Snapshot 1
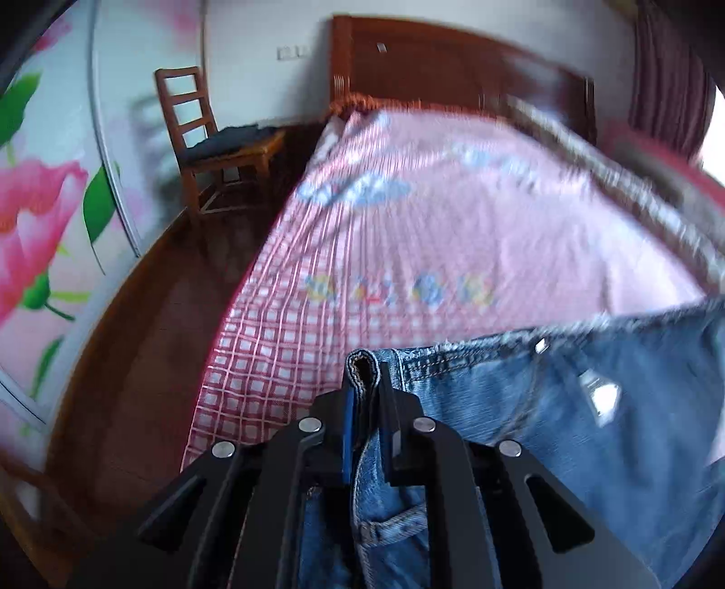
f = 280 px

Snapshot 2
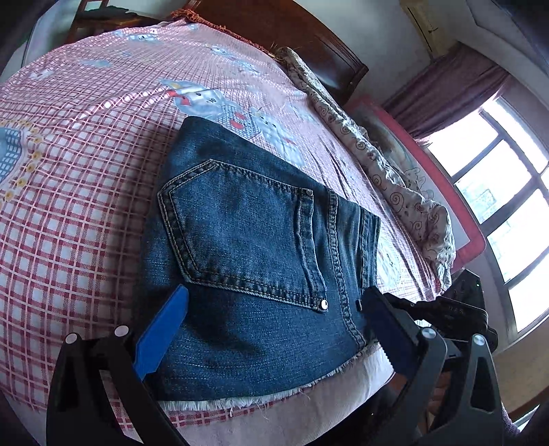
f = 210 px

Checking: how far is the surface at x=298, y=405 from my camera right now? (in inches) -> Roughly 4.8 inches.
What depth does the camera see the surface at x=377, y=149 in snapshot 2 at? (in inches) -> Roughly 56.0 inches.
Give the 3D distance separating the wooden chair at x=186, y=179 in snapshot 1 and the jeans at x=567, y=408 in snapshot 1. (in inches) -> Roughly 47.2 inches.
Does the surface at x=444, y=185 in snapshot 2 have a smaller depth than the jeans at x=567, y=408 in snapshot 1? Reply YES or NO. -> NO.
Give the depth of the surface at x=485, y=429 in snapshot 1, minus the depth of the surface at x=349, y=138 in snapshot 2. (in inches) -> -26.7 inches.
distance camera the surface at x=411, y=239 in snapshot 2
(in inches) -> Roughly 26.7 inches.
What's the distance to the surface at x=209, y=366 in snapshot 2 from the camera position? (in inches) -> Roughly 3.5 inches.
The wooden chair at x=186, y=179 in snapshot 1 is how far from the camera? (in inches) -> Roughly 32.8 inches.
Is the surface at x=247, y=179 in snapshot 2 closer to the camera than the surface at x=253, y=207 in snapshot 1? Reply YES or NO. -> YES.
